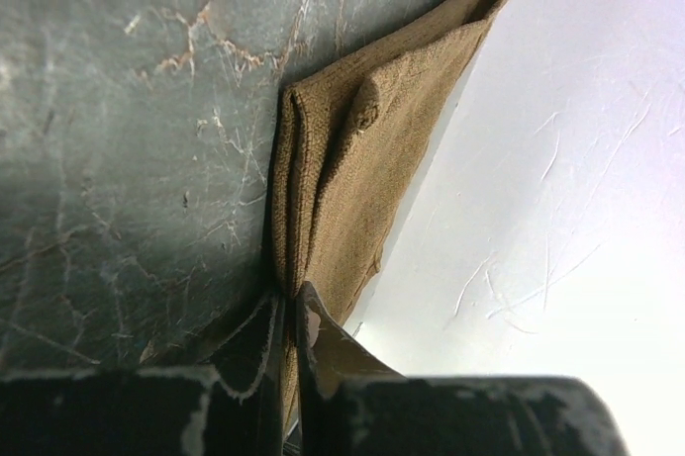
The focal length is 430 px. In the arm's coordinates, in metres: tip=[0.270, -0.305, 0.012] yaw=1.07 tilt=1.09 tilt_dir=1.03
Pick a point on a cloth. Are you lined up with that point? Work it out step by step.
Cloth: at (360, 111)
Going straight down, the gripper lands at: (274, 285)
Error right in the image: about 0.025 m
Error up in the image: about 0.061 m
Image right, in the arm's axes = (cos(yaw), sin(yaw)) = (cos(1.07), sin(1.07)) = (0.480, 0.877)
Image up, in the arm's axes = (-sin(yaw), cos(yaw)) = (-0.877, 0.480)
Move = error right * image right + error up * image up = 0.025 * (0.480, 0.877) + 0.061 * (-0.877, 0.480) = (-0.041, 0.051) m
Target = tip + move = (0.270, -0.305) + (-0.041, 0.051) = (0.229, -0.254) m
Distance to move = sqrt((-0.041)^2 + 0.051^2) = 0.065 m
Lined up (within 0.02 m)? 0.065 >= 0.02, so no
